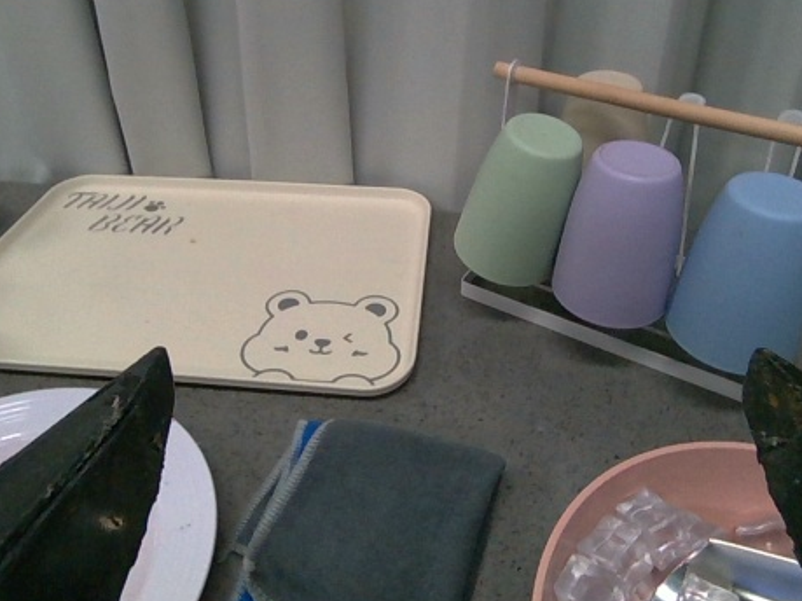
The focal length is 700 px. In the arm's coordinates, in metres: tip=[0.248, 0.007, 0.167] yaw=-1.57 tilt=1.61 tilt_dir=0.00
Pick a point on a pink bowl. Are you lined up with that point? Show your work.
Pink bowl: pixel (684, 481)
Spot straight below the gripper: below the image
Gap right in the image ~ 0.120 m
Gap up in the image ~ 0.140 m
Image right, in the arm's axes = (cos(yaw), sin(yaw)) = (cos(-1.57), sin(-1.57)) = (0.001, -1.000)
Image up, in the arm's axes = (-sin(yaw), cos(yaw)) = (1.000, 0.001)
Move = gap right * image right + gap up * image up = 0.120 * (0.001, -1.000) + 0.140 * (1.000, 0.001) = (0.140, -0.120) m
Goal = tip + move = (0.248, 0.007) + (0.140, -0.120) = (0.388, -0.113) m
Distance to move = sqrt(0.140**2 + (-0.120)**2) = 0.184 m
Lined up (within 0.02 m)? 0.184 >= 0.02, so no
